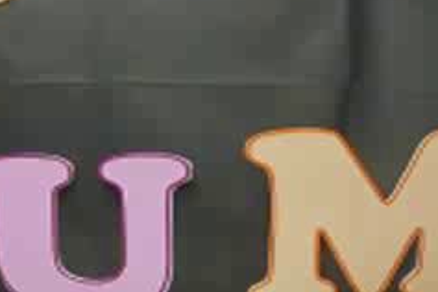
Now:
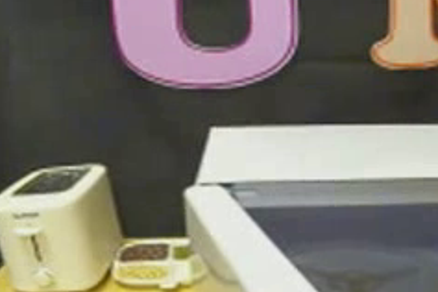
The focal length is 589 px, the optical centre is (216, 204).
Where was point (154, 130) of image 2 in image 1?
out of view
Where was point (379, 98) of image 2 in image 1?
out of view
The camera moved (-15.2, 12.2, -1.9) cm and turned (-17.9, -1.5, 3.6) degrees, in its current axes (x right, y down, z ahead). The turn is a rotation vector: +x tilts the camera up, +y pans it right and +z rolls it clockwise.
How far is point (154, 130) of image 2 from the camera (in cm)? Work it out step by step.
In image 1: out of view, so can't triangulate
Depth by eye ≈ 85.6 cm
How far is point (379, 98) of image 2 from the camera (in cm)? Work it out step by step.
In image 1: out of view, so can't triangulate
Depth by eye ≈ 80.5 cm
